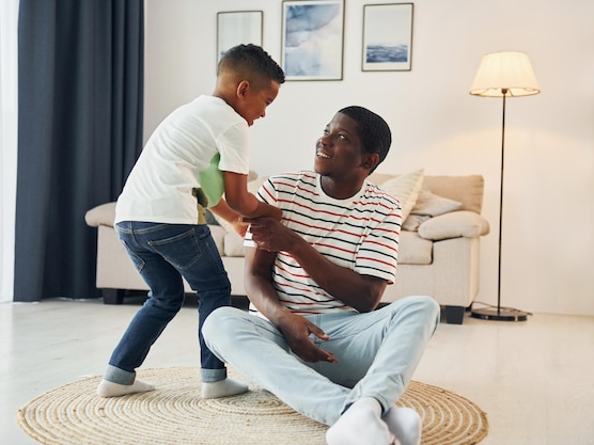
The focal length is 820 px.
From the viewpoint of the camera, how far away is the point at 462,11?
4.75m

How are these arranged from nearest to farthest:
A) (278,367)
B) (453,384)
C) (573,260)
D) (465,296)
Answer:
1. (278,367)
2. (453,384)
3. (465,296)
4. (573,260)

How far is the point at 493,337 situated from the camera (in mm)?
3538

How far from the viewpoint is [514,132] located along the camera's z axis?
15.4 feet

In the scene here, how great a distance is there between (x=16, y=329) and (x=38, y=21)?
1.73 metres

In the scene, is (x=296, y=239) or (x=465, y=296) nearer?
(x=296, y=239)

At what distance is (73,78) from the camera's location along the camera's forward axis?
4.55m

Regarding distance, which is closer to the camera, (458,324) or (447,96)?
(458,324)

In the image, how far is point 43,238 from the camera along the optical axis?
14.2ft

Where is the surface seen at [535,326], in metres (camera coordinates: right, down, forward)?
(1.17, 0.51, 4.01)

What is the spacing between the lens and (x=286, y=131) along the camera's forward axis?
5043 mm

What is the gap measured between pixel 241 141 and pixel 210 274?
35cm

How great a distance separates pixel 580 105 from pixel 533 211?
2.13 ft

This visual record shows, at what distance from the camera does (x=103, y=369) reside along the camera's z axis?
101 inches

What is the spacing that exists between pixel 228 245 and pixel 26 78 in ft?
4.42

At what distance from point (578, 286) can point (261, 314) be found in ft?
9.98

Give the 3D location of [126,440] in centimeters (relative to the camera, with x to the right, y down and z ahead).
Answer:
(-36, 46, 175)

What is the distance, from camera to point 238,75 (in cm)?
214

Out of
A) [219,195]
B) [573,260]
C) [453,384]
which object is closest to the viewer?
[219,195]

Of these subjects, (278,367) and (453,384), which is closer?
(278,367)

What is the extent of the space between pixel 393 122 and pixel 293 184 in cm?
284

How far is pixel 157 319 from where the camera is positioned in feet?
6.98

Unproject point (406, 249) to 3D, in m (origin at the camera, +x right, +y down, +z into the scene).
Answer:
(0.53, 0.13, 3.99)
